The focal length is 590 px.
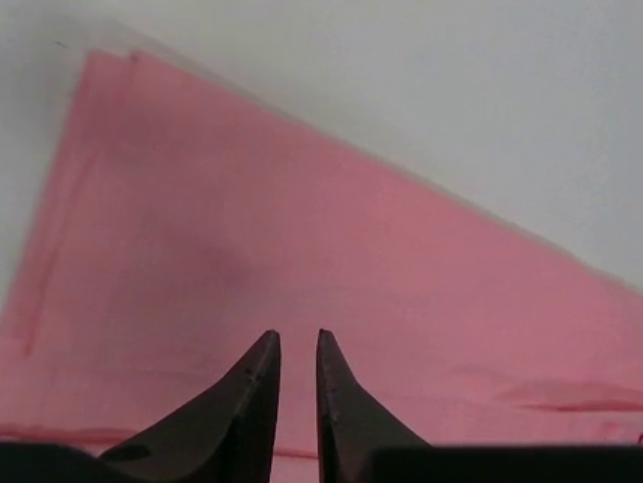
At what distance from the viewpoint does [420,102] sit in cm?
24.0

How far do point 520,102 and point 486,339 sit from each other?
11.3 cm

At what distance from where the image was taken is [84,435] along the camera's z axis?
8.26 inches

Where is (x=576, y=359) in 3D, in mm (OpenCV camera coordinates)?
(141, 65, 323)

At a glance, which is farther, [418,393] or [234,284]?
[418,393]

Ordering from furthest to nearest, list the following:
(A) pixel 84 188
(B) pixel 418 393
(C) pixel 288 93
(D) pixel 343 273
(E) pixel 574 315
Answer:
1. (E) pixel 574 315
2. (B) pixel 418 393
3. (D) pixel 343 273
4. (C) pixel 288 93
5. (A) pixel 84 188

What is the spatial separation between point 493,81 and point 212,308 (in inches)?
5.94

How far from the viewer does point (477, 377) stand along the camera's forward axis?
0.958ft

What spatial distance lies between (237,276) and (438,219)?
0.303 ft

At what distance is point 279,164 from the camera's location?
0.220 metres

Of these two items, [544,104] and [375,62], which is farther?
[544,104]

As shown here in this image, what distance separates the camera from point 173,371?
0.722 feet

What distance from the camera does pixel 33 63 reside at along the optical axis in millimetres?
178

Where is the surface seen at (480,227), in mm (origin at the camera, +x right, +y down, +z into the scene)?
(72, -6, 270)

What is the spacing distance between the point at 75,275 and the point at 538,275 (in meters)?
0.215

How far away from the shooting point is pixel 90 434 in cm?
21.1

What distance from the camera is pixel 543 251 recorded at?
291mm

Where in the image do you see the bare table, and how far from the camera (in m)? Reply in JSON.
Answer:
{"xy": [516, 45], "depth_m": 0.254}
